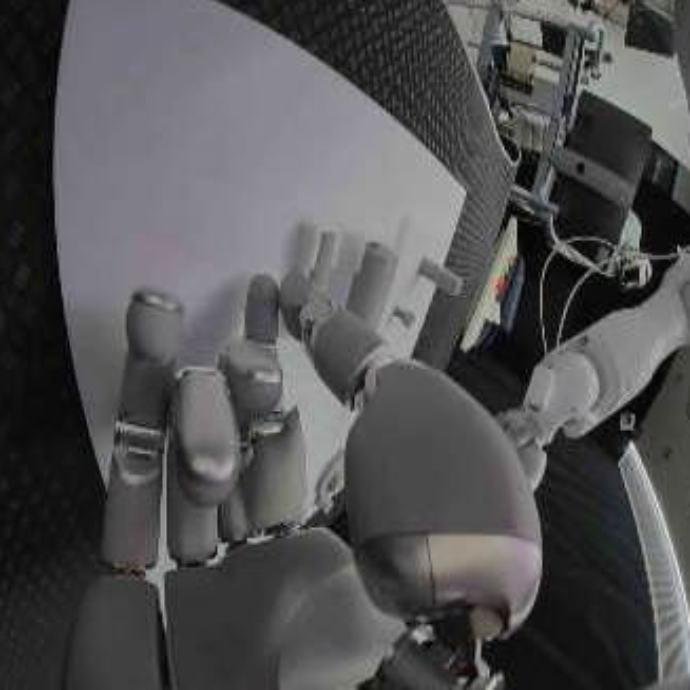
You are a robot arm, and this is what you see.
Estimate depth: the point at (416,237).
257 millimetres.

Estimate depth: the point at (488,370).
2230 millimetres.

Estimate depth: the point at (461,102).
235 millimetres.

